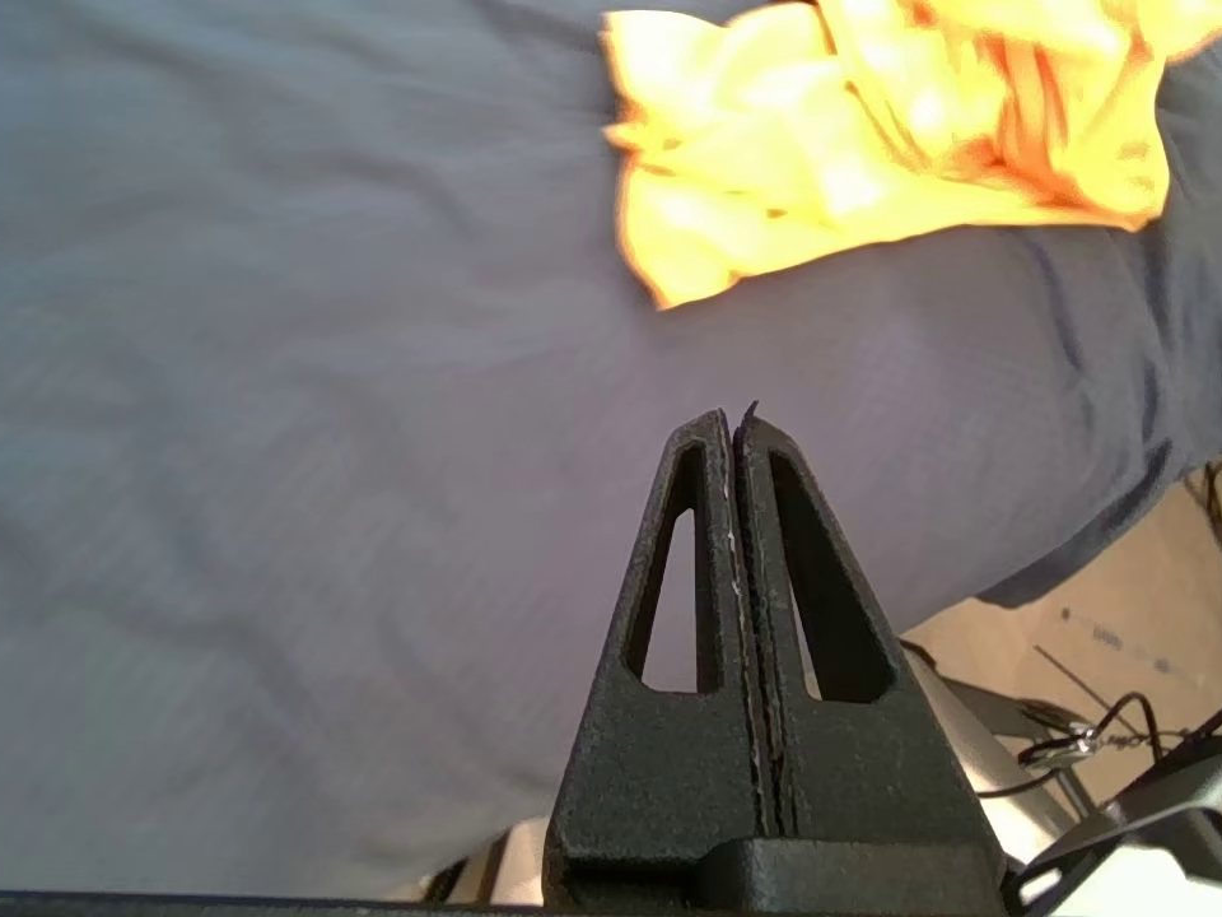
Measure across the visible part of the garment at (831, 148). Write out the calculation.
Actual size ~ 25.5 cm
Opposite edges: (622, 161), (1158, 129)
Apparent size = sqrt((1158 - 622)**2 + (161 - 129)**2) = 537 px
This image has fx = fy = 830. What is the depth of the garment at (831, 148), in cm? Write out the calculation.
Depth = focal length * actual size / apparent size = 830 * 25.5 / 537 = 39.4 cm
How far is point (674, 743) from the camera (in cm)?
7.9
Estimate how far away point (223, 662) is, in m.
0.277
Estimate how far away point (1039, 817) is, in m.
0.682
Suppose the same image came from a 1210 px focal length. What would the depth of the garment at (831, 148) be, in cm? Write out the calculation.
Depth = focal length * actual size / apparent size = 1210 * 25.5 / 537 = 57.5 cm
